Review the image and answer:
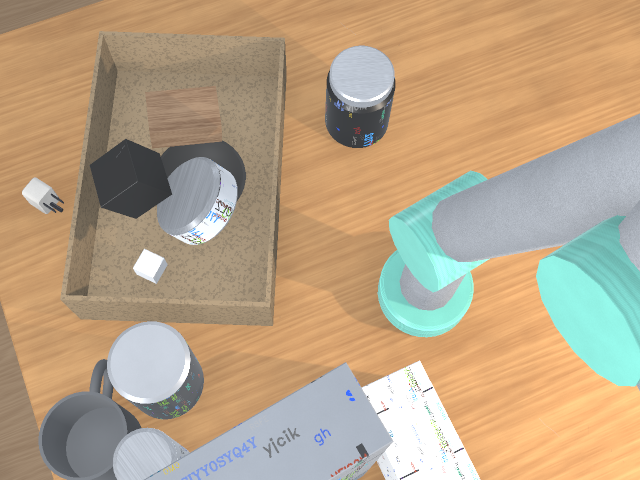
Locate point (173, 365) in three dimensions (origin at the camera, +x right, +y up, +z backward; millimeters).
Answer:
(-130, -111, -727)

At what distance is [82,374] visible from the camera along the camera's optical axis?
0.833 m

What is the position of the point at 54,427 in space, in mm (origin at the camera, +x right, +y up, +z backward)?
(-247, -174, -763)

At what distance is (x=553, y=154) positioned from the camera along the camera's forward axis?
1.516ft

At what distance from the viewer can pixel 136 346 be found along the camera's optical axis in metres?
0.732

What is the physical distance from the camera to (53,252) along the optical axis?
2.879ft

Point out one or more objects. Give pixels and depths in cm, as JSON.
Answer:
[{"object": "can", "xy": [155, 370], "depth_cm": 72.5}, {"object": "block", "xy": [150, 266], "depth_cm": 84.6}]

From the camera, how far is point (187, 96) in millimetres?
872

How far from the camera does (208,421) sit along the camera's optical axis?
0.819 m

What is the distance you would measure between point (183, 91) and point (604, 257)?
595mm

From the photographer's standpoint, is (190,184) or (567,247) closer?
(567,247)

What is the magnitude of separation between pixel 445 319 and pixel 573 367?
0.477 feet

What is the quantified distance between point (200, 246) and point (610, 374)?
552 mm

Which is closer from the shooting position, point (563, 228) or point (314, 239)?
point (563, 228)

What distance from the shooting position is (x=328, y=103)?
0.870 meters

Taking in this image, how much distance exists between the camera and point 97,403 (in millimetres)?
793

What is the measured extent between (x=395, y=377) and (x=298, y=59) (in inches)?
16.28

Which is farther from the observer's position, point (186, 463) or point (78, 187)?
point (78, 187)
